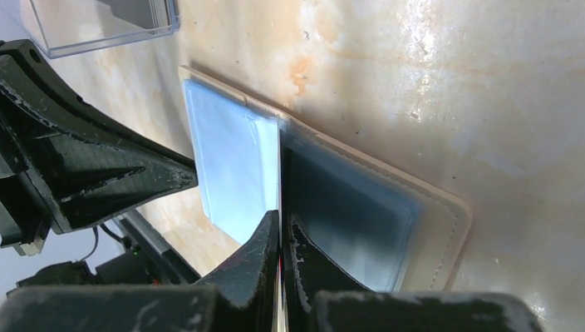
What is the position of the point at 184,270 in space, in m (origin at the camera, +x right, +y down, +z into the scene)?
(-0.120, 0.116, 0.397)

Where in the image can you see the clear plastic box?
(105,16)

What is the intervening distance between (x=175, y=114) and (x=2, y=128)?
0.310 ft

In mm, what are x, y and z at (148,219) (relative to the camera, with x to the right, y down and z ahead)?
(-175, 65, 435)

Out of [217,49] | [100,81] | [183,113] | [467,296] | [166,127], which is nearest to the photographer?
[467,296]

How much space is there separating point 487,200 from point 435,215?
17 millimetres

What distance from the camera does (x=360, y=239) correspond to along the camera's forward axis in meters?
0.136

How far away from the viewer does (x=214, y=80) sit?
0.181 m

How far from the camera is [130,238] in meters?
0.512

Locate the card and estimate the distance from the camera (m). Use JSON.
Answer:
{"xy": [281, 166], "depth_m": 0.152}

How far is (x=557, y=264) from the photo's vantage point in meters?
0.087

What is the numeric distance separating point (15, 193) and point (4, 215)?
0.48 inches

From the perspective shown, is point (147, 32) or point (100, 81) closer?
point (147, 32)

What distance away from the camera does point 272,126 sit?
0.153 metres

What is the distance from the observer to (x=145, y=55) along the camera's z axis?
24.5cm

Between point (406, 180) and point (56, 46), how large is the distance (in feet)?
0.523

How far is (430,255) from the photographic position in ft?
0.382

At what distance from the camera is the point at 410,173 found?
111 mm

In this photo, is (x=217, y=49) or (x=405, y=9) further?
(x=217, y=49)
